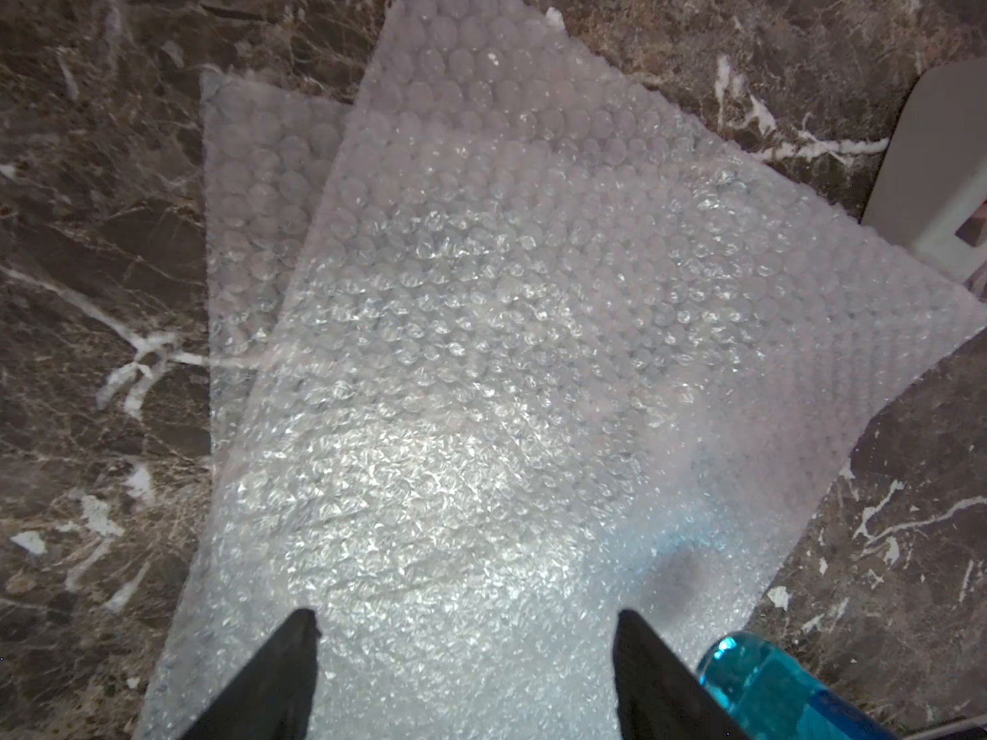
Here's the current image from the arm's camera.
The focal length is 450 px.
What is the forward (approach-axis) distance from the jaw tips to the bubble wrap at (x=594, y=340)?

12.7 cm.

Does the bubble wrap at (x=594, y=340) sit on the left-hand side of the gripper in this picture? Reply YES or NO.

NO.

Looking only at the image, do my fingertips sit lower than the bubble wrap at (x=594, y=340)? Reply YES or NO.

YES.

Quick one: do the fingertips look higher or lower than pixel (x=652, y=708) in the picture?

Higher.

